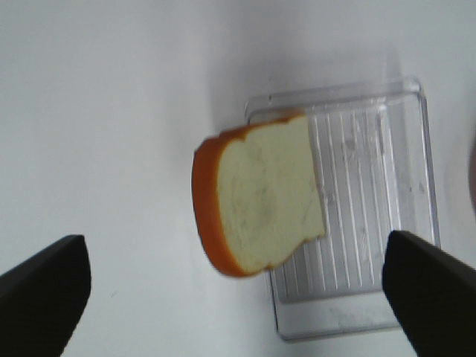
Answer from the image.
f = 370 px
- lateral delta fingertips to the bread slice
Report lengths in centimeters. Digits only. Positive means right.
= 1.4
- What's the distance to the bread slice from the camera position? Report lengths in centimeters. Digits only.
= 23.3
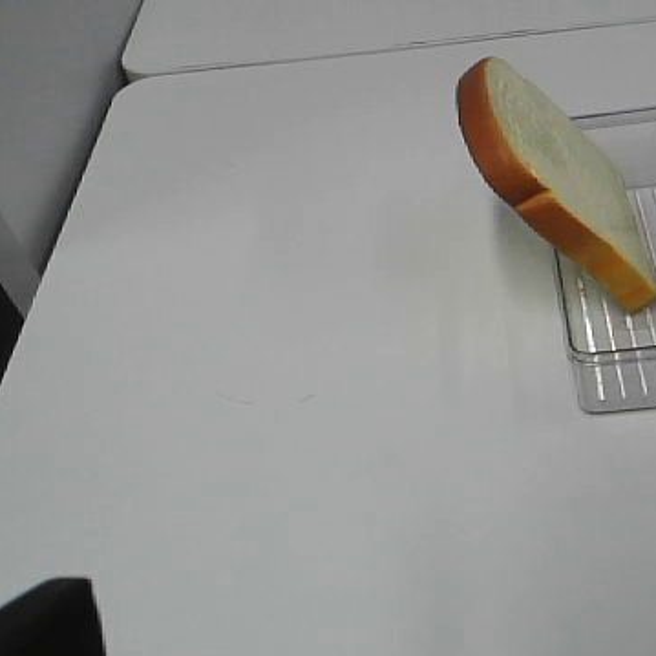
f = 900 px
- lateral delta fingertips to the bread slice located at [534, 156]
Report lengths in centimeters. Digits only. Use signs: + is right.
= 4.0
- What's the distance to the bread slice located at [534, 156] from the camera position? Report lengths in centimeters. Digits only.
= 43.3
